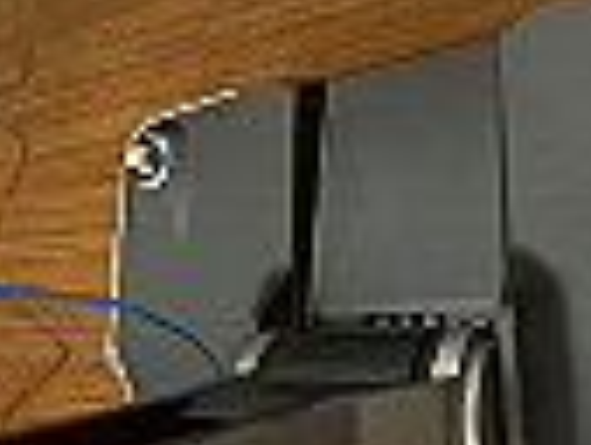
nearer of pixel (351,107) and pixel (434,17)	pixel (351,107)
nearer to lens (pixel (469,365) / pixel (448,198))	pixel (469,365)
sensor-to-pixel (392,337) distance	39.7cm
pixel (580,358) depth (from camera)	39.5cm
